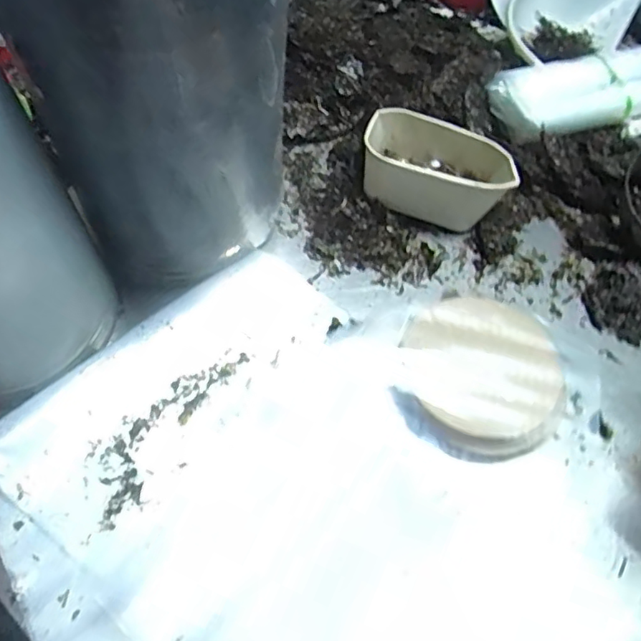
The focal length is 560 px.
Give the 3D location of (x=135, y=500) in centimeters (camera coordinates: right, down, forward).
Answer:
(-17.1, 16.7, 52.2)

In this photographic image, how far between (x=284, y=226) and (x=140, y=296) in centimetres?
19.2

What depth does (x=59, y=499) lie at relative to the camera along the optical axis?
20.50 inches

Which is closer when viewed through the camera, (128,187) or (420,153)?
(128,187)

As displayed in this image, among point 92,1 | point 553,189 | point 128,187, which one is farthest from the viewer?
point 553,189

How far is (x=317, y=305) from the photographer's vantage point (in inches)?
25.26

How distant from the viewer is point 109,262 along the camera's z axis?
643 millimetres

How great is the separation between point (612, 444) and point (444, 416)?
179 millimetres

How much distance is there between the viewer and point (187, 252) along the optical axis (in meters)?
0.610

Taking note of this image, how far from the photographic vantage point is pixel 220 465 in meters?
0.538

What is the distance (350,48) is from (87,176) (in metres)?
0.478

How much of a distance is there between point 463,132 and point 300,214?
0.219 metres

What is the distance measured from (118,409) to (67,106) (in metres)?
0.282

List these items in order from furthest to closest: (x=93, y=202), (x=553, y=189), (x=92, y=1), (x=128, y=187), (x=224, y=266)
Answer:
(x=553, y=189), (x=224, y=266), (x=93, y=202), (x=128, y=187), (x=92, y=1)

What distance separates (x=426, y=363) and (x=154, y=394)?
0.905ft

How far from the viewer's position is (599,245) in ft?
2.141

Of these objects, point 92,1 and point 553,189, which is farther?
point 553,189

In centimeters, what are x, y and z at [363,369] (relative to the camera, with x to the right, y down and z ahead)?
(4.3, 5.0, 57.1)

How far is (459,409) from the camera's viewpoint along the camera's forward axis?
1.752ft

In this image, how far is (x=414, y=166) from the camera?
636mm

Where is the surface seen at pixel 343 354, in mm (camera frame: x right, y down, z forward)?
(24, 36, 590)

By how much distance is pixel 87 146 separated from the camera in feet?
1.537
